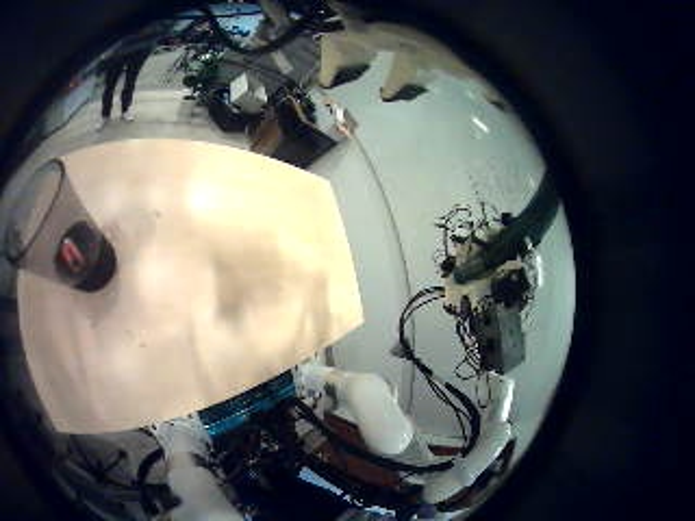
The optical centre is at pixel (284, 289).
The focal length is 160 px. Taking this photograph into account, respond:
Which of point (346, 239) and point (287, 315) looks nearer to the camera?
point (287, 315)

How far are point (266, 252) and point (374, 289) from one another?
97.2 centimetres

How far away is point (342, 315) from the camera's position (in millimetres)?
652

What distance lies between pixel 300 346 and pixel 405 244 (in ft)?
3.119

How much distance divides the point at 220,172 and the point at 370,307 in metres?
1.233

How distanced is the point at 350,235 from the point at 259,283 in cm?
103.6

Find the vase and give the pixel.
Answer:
(66, 239)

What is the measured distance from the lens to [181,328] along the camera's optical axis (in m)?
0.311

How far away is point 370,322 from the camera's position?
1159 millimetres

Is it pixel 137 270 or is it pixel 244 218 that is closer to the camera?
pixel 137 270

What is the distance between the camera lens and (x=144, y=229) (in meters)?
0.279

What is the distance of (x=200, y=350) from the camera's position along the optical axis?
329 millimetres

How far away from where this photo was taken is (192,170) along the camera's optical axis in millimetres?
352

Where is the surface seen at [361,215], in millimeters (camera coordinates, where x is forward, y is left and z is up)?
(1082, -586, 548)

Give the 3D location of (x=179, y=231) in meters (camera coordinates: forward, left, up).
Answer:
(0.329, 0.244, 0.136)

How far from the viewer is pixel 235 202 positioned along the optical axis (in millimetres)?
426

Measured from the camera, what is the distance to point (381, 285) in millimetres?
1061

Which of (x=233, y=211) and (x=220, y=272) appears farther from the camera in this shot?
(x=233, y=211)
